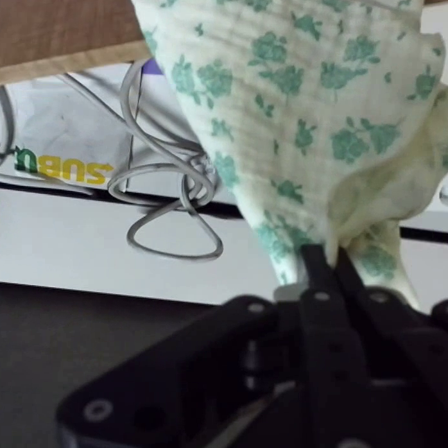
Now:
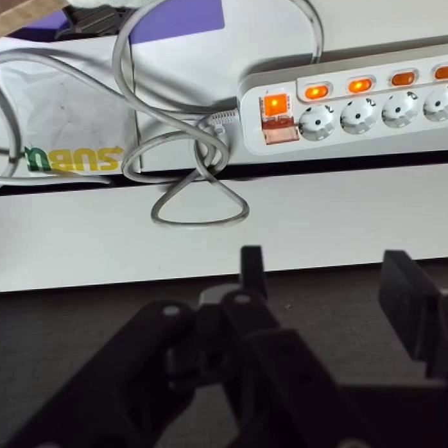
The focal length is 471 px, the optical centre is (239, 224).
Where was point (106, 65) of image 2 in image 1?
[115, 88]
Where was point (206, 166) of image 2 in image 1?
[190, 199]
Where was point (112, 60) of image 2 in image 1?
[122, 84]
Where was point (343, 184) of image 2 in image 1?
hidden
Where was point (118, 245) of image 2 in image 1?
[87, 255]
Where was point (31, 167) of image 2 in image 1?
[17, 166]
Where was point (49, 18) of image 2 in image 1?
hidden
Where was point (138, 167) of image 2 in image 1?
[124, 187]
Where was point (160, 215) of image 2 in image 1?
[136, 237]
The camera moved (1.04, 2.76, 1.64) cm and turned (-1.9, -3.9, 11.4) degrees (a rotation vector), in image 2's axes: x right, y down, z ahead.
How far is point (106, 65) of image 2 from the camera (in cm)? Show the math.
In image 1: (115, 88)
Lens distortion: small
Corrected for the turn = (115, 88) rotated by (1.9, 3.9, -11.4) degrees = (122, 97)
Disparity in y = 97 − 65 = 32 px
Pixels from centre = 97 − 224 = -127 px
Depth = (focal length × move down − pixels from centre × move ahead) ÷ disparity = (471 × 2.76 − (-127) × 1.64) ÷ 32 = (1299.96 − (-208.28)) ÷ 32 = 1508.24 ÷ 32 = 47.1 cm
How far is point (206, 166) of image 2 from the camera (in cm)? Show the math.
In image 1: (190, 199)
Lens distortion: small
Corrected for the turn = (190, 199) rotated by (1.9, 3.9, -11.4) degrees = (216, 191)
Disparity in y = 191 − 166 = 25 px
Pixels from centre = 191 − 224 = -33 px
Depth = (focal length × move down − pixels from centre × move ahead) ÷ disparity = (471 × 2.76 − (-33) × 1.64) ÷ 25 = (1299.96 − (-54.12)) ÷ 25 = 1354.08 ÷ 25 = 54.2 cm
